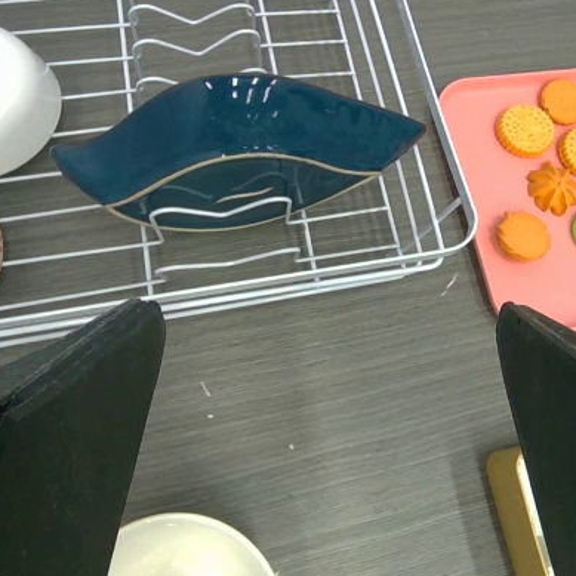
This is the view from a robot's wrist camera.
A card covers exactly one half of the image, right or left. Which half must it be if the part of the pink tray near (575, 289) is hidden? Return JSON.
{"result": "right"}
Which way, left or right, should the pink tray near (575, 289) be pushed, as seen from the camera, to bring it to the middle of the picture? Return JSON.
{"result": "left"}
